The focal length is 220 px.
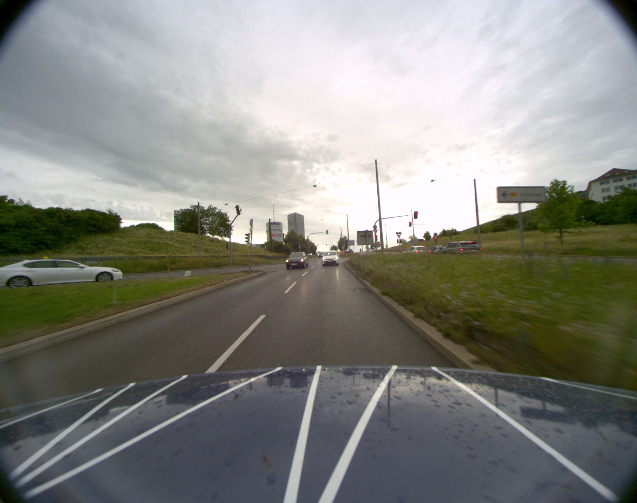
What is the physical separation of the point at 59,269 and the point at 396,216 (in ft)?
102

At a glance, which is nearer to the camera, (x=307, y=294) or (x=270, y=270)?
(x=307, y=294)

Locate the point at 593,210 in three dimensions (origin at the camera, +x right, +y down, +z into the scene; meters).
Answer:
(84.47, -13.41, 69.03)

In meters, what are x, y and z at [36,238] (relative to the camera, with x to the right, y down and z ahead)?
(-36.40, -1.95, 28.73)

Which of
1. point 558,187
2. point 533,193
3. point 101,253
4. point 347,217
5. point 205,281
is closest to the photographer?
point 533,193

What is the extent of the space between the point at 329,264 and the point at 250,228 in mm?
9977

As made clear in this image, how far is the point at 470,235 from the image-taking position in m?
77.9

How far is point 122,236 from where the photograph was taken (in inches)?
1595

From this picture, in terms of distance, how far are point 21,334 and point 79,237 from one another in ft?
143

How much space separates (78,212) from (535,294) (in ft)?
172

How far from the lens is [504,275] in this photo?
6.70 meters

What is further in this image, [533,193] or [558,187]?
[558,187]

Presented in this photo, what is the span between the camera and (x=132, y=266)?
70.0ft

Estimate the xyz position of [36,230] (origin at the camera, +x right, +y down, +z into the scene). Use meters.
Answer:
(-36.94, -2.98, 29.15)

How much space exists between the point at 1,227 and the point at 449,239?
327ft

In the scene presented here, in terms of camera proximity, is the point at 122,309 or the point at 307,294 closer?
the point at 122,309

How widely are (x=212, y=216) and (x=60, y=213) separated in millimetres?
31228

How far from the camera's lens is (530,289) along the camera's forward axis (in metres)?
5.22

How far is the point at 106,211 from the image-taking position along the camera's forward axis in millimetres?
40628

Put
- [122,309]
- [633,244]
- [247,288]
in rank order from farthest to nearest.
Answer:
[633,244]
[247,288]
[122,309]

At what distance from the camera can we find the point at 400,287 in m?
6.85

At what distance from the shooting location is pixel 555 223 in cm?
2520

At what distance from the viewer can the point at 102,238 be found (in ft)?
121
